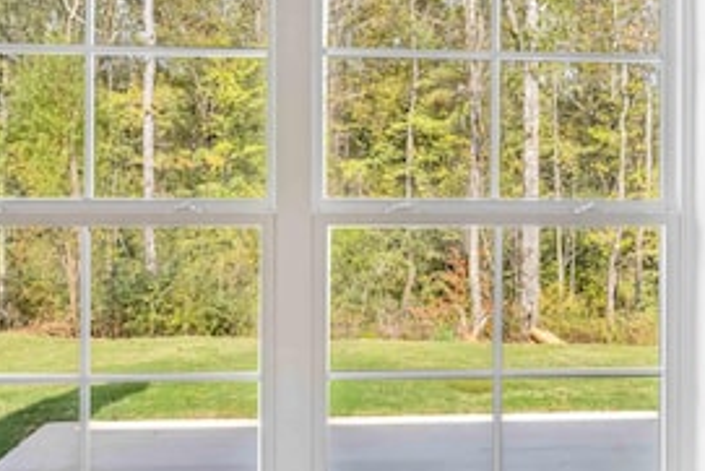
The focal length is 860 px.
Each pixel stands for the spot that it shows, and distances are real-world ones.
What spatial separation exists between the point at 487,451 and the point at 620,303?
17.8 inches

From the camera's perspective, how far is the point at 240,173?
6.24 ft

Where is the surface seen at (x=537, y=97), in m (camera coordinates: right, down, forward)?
(0.42, -0.31, 1.94)

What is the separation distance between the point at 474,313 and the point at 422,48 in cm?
61

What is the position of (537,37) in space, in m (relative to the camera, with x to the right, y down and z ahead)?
(0.42, -0.45, 1.95)

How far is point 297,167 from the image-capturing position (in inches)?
73.8

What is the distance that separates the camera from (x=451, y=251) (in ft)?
6.30

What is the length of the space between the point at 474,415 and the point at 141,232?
84 centimetres

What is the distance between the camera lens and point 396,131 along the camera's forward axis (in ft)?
6.28

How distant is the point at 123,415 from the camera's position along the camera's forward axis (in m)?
1.89

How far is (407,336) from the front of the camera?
192 cm

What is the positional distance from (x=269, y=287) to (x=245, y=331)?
0.11 metres

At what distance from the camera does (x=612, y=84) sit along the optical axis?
1945mm

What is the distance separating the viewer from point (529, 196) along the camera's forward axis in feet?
6.35

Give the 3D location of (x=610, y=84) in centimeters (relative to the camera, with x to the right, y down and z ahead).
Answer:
(58, -34, 194)

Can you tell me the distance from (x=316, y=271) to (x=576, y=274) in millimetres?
591

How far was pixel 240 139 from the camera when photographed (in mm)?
1906
